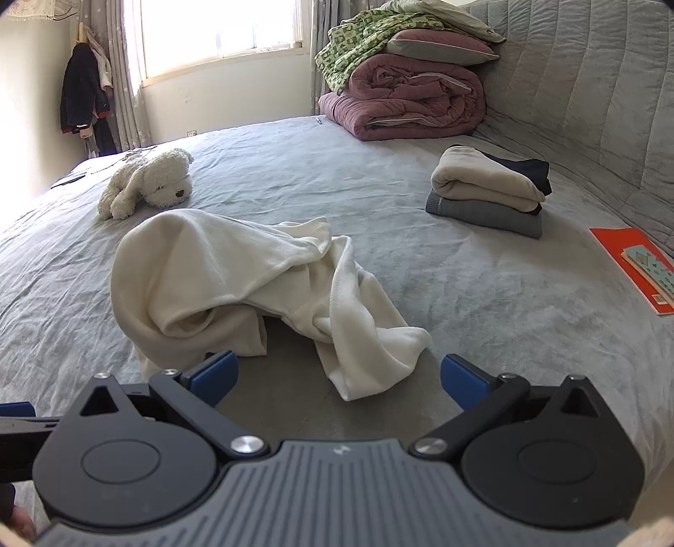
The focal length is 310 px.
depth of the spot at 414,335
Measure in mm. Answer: The camera is 256 mm from the spot at 414,335.
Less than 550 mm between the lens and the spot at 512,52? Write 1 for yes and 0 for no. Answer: 0
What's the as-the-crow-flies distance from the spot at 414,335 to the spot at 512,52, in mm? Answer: I get 1100 mm.
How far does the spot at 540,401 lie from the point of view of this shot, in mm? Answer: 72 mm or so.
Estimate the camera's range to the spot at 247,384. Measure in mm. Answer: 249 mm or so.
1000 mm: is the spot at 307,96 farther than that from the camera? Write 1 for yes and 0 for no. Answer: 1
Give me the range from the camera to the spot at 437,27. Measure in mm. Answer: I'd estimate 749 mm.
